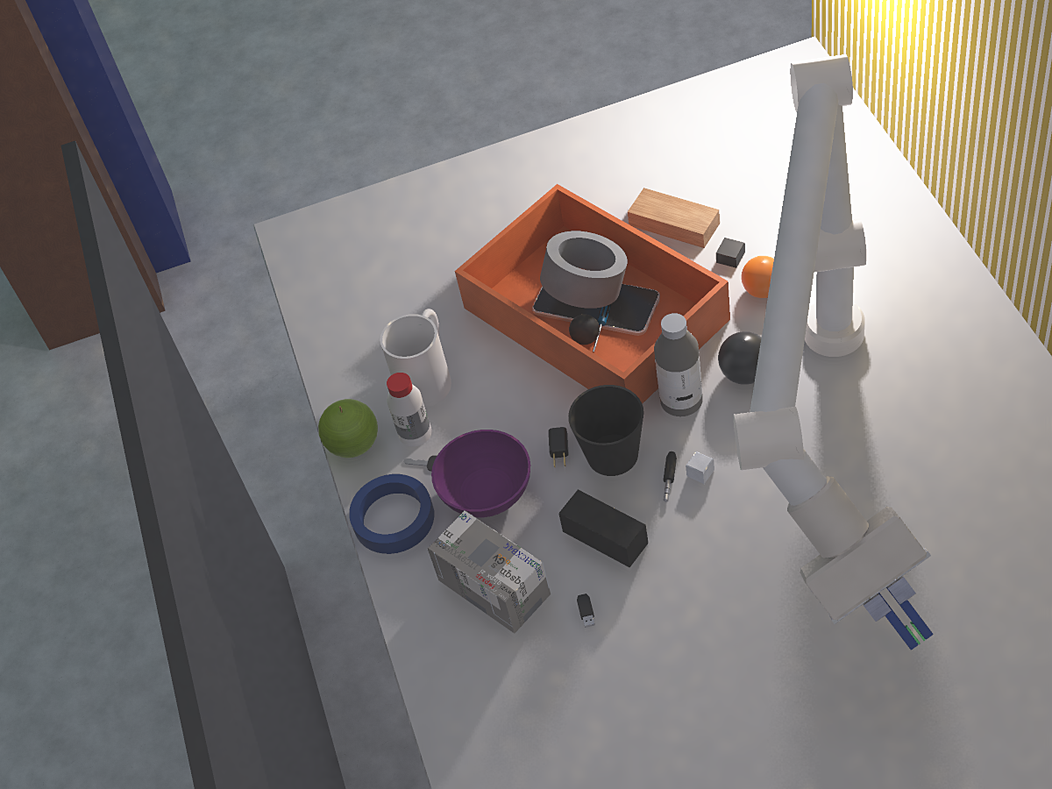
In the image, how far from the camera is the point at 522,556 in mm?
1792

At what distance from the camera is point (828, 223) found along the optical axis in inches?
73.13

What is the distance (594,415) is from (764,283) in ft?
0.969

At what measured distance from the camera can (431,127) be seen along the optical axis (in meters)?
3.648

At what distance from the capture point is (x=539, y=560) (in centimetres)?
178.5

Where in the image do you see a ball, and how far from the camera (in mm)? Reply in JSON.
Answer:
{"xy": [584, 329], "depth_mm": 2018}

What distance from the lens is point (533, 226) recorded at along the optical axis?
84.54 inches

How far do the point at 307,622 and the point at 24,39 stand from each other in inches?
45.84

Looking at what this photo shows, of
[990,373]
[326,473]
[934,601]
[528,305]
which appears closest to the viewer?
[934,601]

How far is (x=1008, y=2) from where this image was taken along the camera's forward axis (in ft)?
5.724

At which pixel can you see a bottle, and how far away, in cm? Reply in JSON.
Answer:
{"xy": [408, 410], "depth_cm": 194.5}

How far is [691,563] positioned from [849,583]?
0.912ft

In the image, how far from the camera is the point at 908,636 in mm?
1622

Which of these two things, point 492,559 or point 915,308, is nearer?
point 492,559

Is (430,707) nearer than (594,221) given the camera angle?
Yes

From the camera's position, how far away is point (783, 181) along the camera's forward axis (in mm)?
2200

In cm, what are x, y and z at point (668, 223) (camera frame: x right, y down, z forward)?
(19.4, -23.4, 214.3)

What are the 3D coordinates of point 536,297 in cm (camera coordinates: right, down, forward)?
(1.4, -13.1, 212.6)

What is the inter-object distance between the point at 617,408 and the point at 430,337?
0.880 feet
